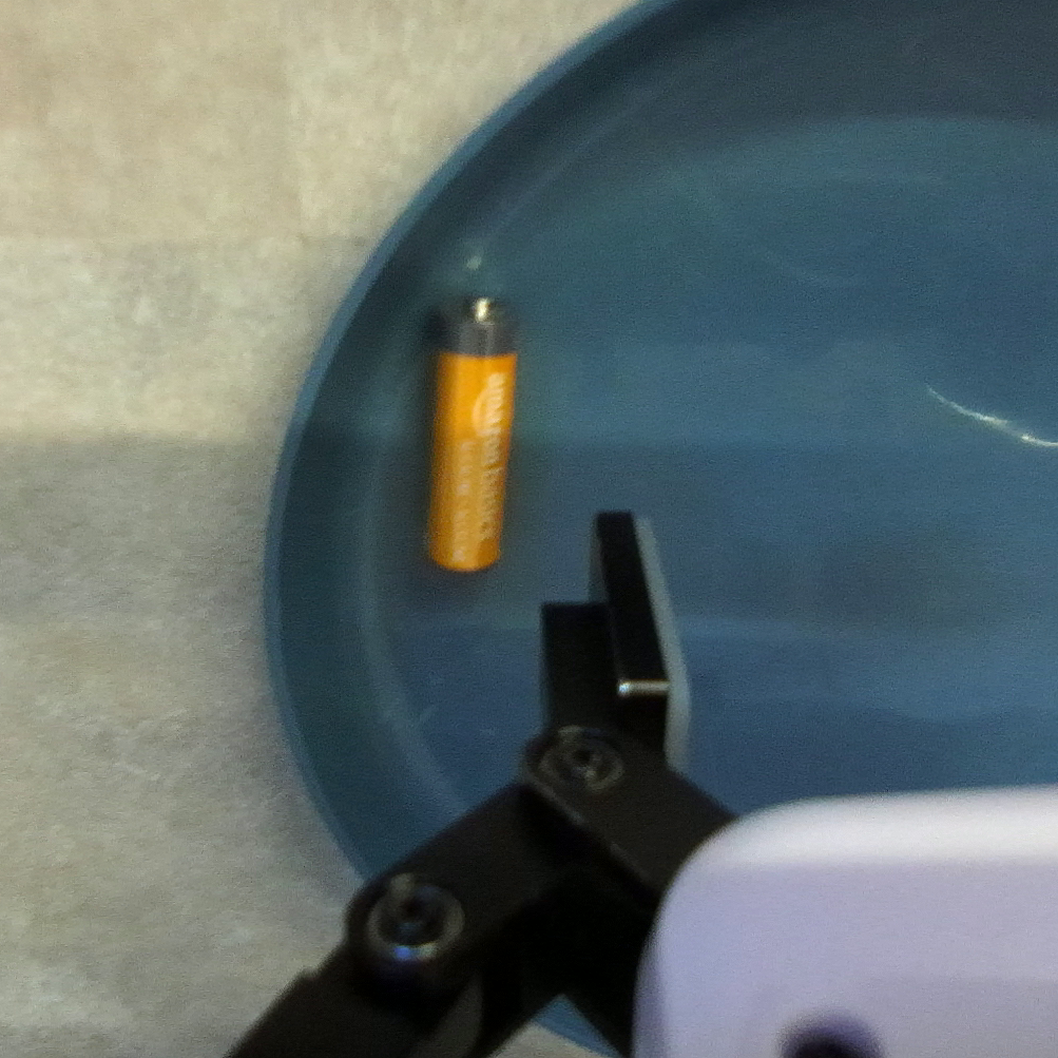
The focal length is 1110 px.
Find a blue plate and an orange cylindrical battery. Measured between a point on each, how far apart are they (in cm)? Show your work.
Blue plate: at (995, 229), depth ≈ 18.0 cm
Orange cylindrical battery: at (474, 340), depth ≈ 18.0 cm
Difference in the image plane ≈ 8.6 cm
Depth difference = 18.0 - 18.0 = 0.0 cm
Distance = √(difference in the image plane² + depth difference²) = √(8.6² + 0.0²) = 8.6 cm
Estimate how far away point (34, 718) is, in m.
0.24
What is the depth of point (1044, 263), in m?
0.18
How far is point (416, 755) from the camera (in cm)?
24.0
